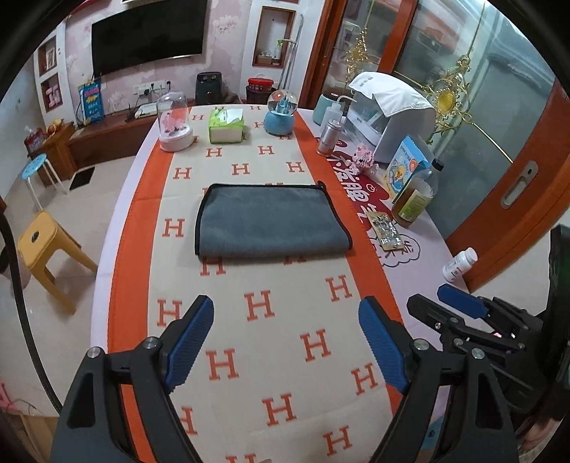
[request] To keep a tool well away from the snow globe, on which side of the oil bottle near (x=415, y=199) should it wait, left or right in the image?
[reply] Right.
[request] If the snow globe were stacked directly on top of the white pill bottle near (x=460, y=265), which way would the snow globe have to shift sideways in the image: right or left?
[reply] Right.
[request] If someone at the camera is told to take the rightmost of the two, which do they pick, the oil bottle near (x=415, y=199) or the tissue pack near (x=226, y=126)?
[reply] The oil bottle.
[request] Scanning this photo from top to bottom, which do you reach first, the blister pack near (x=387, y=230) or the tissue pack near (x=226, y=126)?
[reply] The tissue pack.
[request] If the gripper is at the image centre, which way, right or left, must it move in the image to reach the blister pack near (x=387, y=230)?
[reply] Right.
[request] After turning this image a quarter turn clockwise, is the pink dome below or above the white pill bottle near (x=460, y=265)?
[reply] Above.
